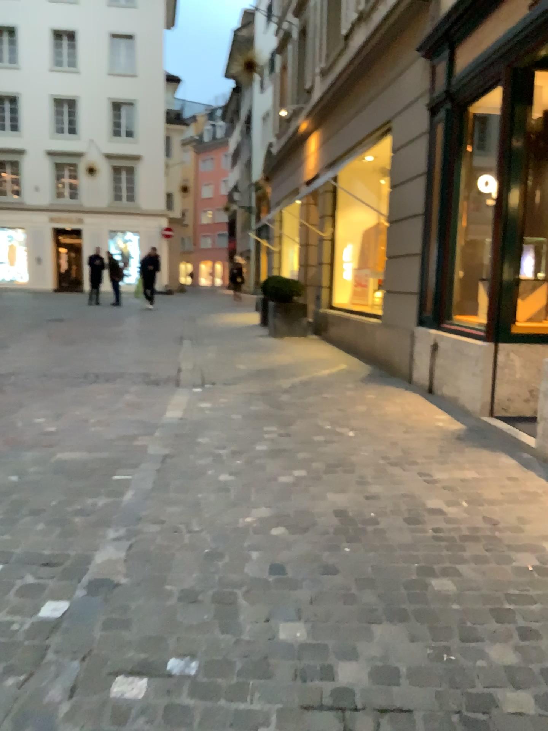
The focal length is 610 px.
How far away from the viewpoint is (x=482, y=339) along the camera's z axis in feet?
16.4

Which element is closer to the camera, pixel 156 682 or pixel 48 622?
pixel 156 682

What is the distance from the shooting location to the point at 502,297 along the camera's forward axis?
15.7 ft

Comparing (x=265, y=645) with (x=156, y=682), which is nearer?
(x=156, y=682)

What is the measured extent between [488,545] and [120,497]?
1.80 metres

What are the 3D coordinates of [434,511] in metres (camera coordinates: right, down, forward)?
(0.81, 0.77, 3.08)

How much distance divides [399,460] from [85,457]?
1.96 m

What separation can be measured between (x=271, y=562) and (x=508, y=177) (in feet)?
11.7

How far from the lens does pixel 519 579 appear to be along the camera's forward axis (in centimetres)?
241

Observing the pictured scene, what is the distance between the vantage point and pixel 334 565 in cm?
252

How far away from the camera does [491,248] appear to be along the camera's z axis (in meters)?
4.83

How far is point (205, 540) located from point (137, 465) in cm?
109

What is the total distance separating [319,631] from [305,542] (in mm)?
661

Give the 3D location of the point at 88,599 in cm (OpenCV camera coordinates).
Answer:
(-66, 86, 219)

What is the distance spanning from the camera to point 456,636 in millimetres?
2043

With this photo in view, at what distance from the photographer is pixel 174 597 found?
2.24 metres

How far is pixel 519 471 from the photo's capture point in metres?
3.71

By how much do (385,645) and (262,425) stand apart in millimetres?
2723

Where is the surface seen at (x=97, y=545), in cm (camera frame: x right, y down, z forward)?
(-75, 80, 261)

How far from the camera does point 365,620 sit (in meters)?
2.13
